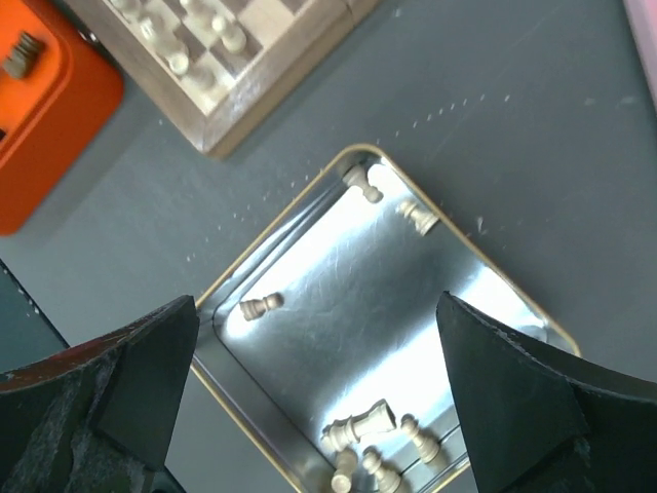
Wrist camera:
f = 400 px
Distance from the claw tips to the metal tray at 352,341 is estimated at 15.3 cm.
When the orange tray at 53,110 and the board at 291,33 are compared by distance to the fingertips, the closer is the board.
